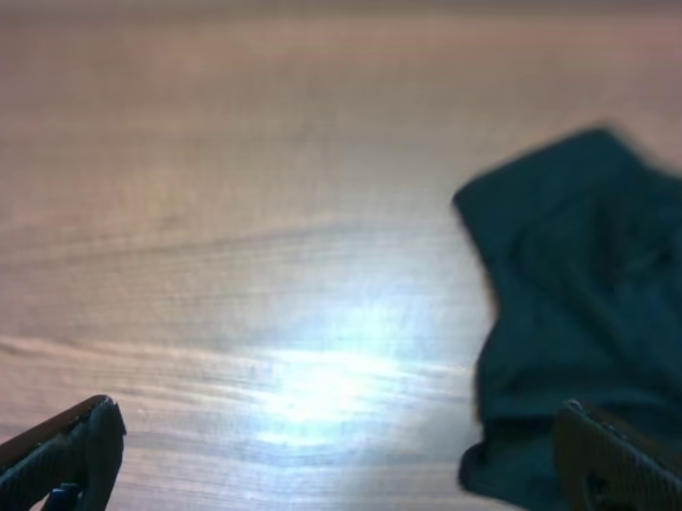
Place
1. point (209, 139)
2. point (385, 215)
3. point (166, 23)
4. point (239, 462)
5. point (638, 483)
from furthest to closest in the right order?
point (166, 23) → point (209, 139) → point (385, 215) → point (239, 462) → point (638, 483)

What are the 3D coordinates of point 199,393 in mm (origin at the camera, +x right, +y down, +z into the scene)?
(-118, 115, 383)

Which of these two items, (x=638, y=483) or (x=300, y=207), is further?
(x=300, y=207)

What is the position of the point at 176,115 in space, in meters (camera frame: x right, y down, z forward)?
(-0.169, -0.144, 0.471)

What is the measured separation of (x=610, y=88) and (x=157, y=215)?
456mm

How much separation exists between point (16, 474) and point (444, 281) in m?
0.361

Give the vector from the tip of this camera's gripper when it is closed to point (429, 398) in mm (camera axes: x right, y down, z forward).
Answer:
(72, 80, 276)

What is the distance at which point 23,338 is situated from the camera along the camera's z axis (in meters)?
0.406

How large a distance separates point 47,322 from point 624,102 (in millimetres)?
578

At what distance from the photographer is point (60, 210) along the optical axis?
1.459ft

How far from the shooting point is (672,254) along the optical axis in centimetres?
38.1

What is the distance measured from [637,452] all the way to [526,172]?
383mm

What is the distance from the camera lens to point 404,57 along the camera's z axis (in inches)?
18.76

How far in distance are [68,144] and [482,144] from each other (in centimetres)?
41.6

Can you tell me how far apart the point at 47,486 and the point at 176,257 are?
367 millimetres

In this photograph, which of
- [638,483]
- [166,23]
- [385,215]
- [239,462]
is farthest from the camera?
[166,23]

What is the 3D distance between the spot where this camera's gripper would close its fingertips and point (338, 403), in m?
0.292

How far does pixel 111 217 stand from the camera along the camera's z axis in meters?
0.439

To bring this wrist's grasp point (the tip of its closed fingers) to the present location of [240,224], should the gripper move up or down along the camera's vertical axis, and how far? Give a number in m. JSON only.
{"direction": "up", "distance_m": 0.063}

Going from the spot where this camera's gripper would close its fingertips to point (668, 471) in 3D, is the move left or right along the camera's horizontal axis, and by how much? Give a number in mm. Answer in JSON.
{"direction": "right", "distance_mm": 47}

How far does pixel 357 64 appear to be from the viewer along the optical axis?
0.477 meters

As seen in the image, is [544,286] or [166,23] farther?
[166,23]

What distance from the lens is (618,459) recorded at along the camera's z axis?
0.245 feet

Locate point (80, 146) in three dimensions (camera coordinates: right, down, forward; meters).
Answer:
(-0.267, -0.111, 0.466)

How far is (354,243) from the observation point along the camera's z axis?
41.6 cm

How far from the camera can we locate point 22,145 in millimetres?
471

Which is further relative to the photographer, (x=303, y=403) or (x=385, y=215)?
(x=385, y=215)
